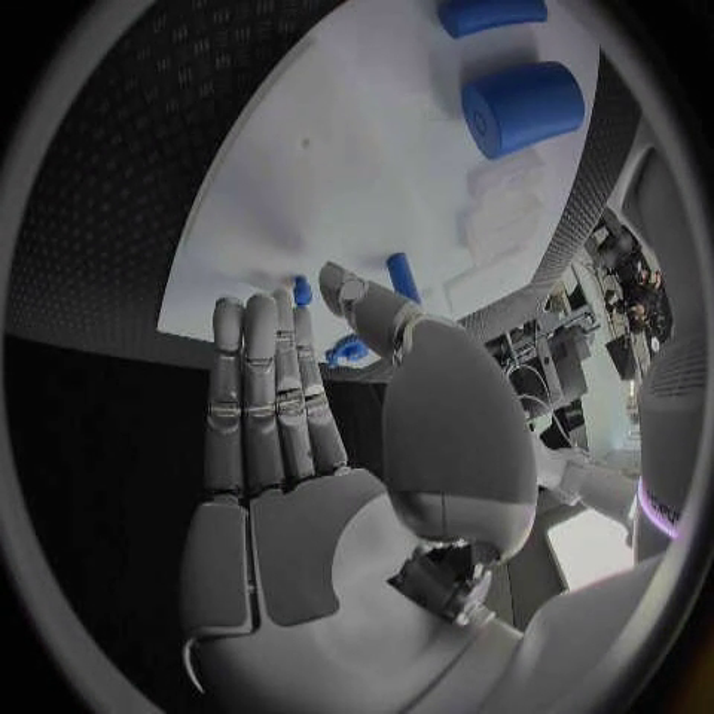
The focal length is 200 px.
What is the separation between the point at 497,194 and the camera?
11.1 cm

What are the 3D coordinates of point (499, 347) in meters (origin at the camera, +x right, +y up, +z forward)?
(1.117, 0.055, 1.269)

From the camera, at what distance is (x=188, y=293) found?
0.400 ft

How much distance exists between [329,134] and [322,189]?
1.01 inches

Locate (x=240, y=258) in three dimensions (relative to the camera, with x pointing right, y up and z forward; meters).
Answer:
(-0.073, 0.052, 0.114)

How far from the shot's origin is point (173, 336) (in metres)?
0.169

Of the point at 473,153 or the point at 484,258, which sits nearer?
the point at 473,153

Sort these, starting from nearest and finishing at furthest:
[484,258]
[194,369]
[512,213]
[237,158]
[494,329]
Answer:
1. [237,158]
2. [512,213]
3. [484,258]
4. [194,369]
5. [494,329]

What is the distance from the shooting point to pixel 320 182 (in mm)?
89

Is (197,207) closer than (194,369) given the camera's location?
Yes

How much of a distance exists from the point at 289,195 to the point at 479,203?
0.139m

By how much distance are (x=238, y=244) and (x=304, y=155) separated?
0.197 ft

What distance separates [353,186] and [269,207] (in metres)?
0.047

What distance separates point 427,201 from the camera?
0.379ft

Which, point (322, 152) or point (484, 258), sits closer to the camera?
point (322, 152)

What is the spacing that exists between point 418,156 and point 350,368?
38.2cm

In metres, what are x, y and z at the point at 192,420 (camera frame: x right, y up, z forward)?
(-0.240, -0.078, 0.241)

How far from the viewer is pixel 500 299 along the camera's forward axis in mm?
322

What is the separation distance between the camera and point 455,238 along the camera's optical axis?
154mm

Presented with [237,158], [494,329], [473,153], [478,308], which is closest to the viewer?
[237,158]

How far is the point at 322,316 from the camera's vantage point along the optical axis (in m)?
0.216

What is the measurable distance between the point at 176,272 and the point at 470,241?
24.9 cm

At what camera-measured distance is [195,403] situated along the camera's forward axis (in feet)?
0.821
